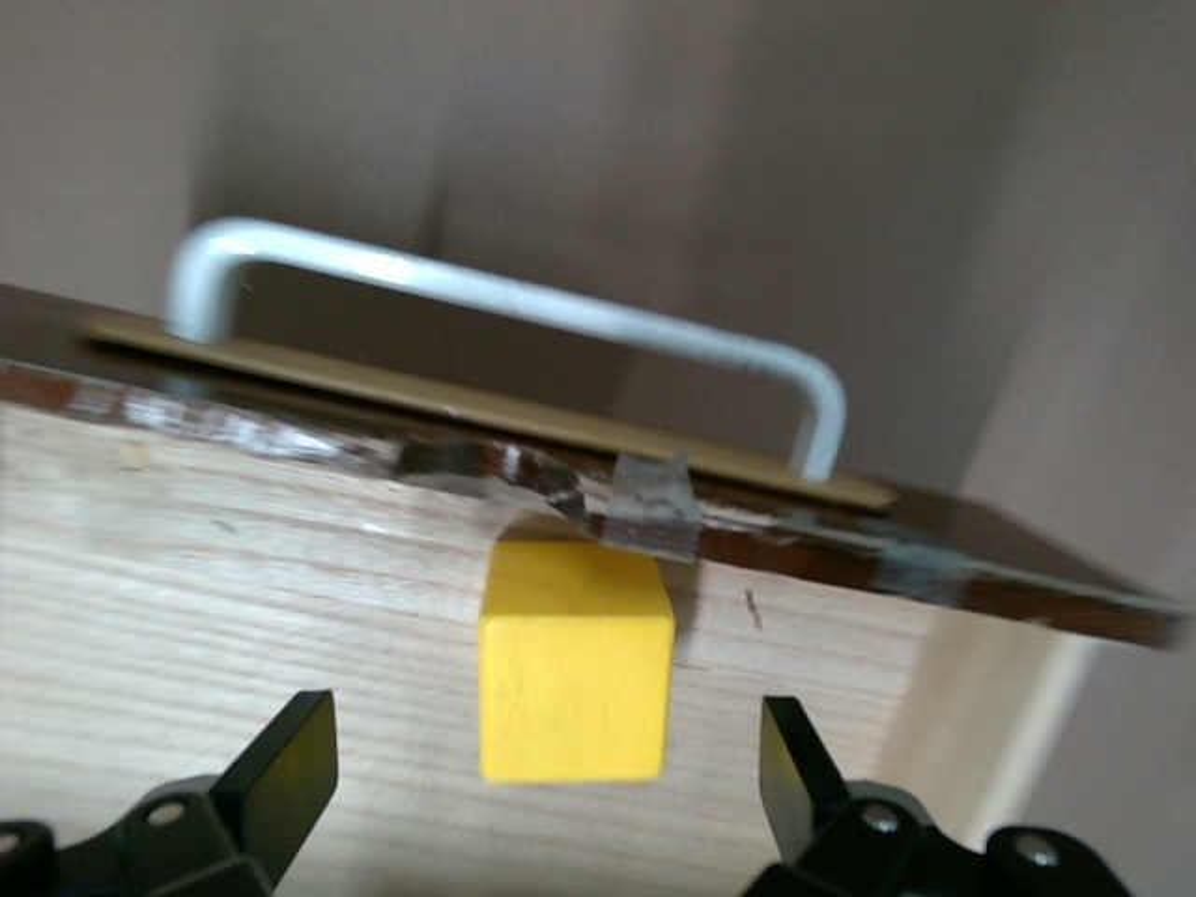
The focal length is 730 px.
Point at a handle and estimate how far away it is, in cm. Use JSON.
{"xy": [213, 253], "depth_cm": 16.8}
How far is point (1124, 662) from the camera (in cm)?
38.7
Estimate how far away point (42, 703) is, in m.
0.229
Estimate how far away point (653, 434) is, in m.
0.190
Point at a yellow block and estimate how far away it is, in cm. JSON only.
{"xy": [574, 668], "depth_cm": 18.2}
